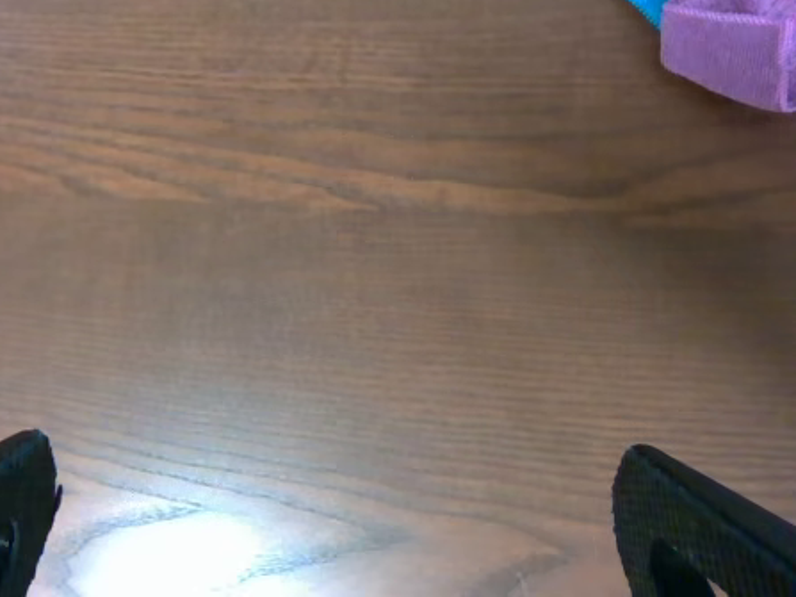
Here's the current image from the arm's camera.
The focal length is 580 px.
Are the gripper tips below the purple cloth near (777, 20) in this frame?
yes

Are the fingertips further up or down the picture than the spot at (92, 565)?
up

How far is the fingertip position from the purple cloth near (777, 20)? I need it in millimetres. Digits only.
353

